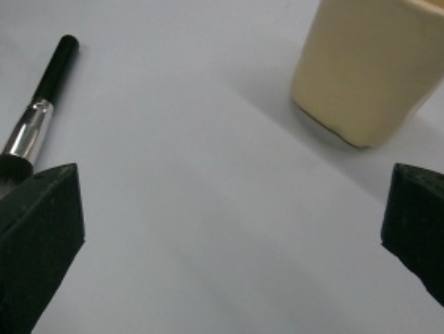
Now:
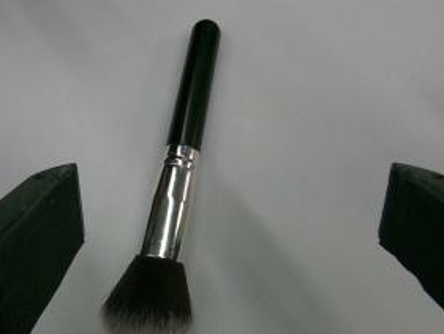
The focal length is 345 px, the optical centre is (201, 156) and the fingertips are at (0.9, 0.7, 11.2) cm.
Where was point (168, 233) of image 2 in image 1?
[19, 141]
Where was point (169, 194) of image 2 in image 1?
[25, 123]
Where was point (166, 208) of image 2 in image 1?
[21, 130]
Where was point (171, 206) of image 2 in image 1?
[25, 129]
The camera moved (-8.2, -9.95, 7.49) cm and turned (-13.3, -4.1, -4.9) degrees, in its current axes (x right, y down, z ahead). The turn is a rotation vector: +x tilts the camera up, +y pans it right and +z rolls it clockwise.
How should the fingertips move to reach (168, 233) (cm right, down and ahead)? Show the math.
Match in image 1: (19, 141)
Lens distortion: small
Corrected for the turn = (19, 141) rotated by (13.3, 4.1, 4.9) degrees = (48, 46)
Disparity in y = 46 - 233 = -187 px
Pixels from centre = 46 - 156 = -110 px
Depth = (focal length × move down - pixels from centre × move ahead) / disparity = (345 × (-9.95) - (-110) × 7.49) / (-187) = (-3432.75 - (-823.9)) / (-187) = -2608.85 / (-187) = 14.0 cm
Right of the camera = (x - centre x) × depth / focal length = (168 - 201) × 14.0 / 345 = -1.3 cm
Down from the camera = (y - centre y) × depth / focal length = (233 - 156) × 14.0 / 345 = 3.1 cm
Offset = (right, down, depth) - fingertips = (-1.3, 3.1, 14.0) - (0.9, 0.7, 11.2) = (-2.2, 2.4, 2.8) cm
Would the fingertips close on that exact spot? no
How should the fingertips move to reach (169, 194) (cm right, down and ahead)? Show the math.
Match in image 1: (25, 123)
Lens distortion: small
Corrected for the turn = (25, 123) rotated by (13.3, 4.1, 4.9) degrees = (53, 27)
Disparity in y = 27 - 194 = -167 px
Pixels from centre = 27 - 156 = -129 px
Depth = (focal length × move down - pixels from centre × move ahead) / disparity = (345 × (-9.95) - (-129) × 7.49) / (-167) = (-3432.75 - (-966.21)) / (-167) = -2466.54 / (-167) = 14.8 cm
Right of the camera = (x - centre x) × depth / focal length = (169 - 201) × 14.8 / 345 = -1.4 cm
Down from the camera = (y - centre y) × depth / focal length = (194 - 156) × 14.8 / 345 = 1.6 cm
Offset = (right, down, depth) - fingertips = (-1.4, 1.6, 14.8) - (0.9, 0.7, 11.2) = (-2.3, 0.9, 3.6) cm
Would the fingertips close on that exact spot? no
